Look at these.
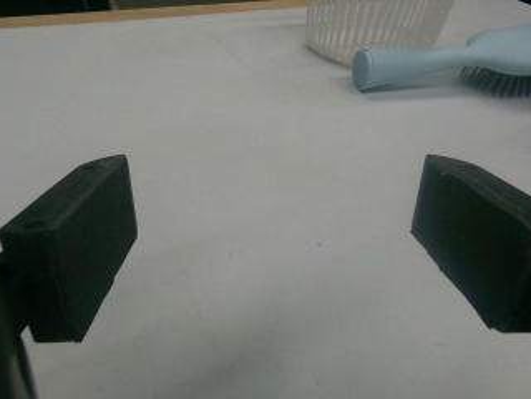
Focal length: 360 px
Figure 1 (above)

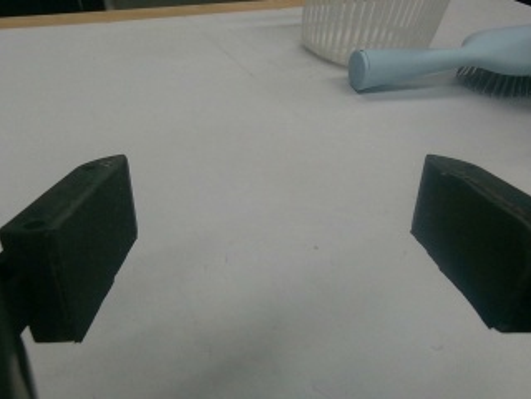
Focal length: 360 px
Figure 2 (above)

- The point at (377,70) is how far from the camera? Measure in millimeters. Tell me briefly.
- 278 millimeters from the camera.
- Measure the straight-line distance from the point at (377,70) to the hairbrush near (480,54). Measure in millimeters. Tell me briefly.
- About 93 millimeters, straight-line.
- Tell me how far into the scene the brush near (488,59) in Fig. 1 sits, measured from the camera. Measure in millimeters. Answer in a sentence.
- I'd estimate 294 millimeters.
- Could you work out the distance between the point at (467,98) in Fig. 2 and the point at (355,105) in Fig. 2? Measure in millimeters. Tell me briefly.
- roughly 111 millimeters
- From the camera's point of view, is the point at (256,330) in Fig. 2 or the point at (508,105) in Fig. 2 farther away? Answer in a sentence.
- The point at (508,105) in Fig. 2 is more distant.
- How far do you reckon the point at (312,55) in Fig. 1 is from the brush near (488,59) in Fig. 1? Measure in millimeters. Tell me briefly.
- Just about 147 millimeters.
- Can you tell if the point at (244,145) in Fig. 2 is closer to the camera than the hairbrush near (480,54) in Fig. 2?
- yes
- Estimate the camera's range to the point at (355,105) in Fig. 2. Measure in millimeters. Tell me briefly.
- Roughly 277 millimeters from the viewpoint.
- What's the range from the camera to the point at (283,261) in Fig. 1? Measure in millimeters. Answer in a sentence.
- The point at (283,261) in Fig. 1 sits about 160 millimeters away.
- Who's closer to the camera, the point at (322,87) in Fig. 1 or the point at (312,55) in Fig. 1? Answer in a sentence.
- It looks like the point at (322,87) in Fig. 1 is nearer.
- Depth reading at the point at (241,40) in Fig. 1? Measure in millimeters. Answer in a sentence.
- The camera is 352 millimeters from the point at (241,40) in Fig. 1.
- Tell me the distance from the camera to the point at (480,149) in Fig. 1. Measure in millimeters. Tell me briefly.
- Close to 251 millimeters.
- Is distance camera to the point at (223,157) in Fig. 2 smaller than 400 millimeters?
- yes
